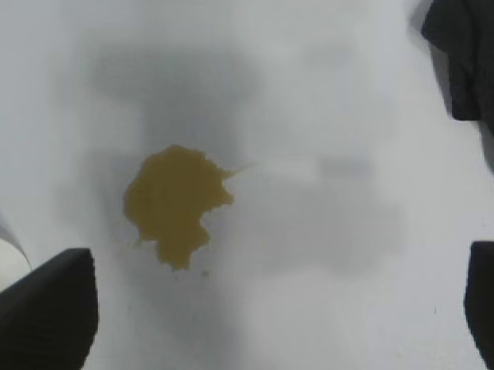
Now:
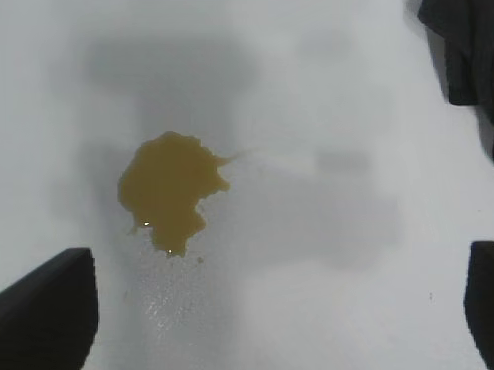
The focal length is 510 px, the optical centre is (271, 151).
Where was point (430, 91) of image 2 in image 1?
[434, 106]
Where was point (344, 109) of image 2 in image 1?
[348, 123]
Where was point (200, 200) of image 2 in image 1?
[205, 214]
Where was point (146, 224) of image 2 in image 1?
[151, 237]
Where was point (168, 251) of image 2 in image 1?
[173, 265]
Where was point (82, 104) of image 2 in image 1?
[88, 117]
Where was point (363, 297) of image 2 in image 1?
[368, 311]
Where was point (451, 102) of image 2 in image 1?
[454, 117]
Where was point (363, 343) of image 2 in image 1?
[368, 358]
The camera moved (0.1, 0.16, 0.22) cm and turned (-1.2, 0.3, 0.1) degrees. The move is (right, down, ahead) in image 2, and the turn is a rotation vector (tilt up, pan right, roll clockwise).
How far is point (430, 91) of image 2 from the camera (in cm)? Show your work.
Same point in image 1: (434, 106)
Lens distortion: small
Without the rotation = (434, 106) rotated by (1.2, -0.3, -0.1) degrees = (431, 95)
Shift in y = 95 − 91 = 4 px, too small to triangulate
Estimated depth ≈ 23.9 cm
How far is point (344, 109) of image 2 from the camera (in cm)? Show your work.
Same point in image 1: (348, 123)
Lens distortion: small
Without the rotation = (348, 123) rotated by (1.2, -0.3, -0.1) degrees = (345, 112)
Shift in y = 112 − 109 = 3 px, too small to triangulate
Estimated depth ≈ 25.0 cm
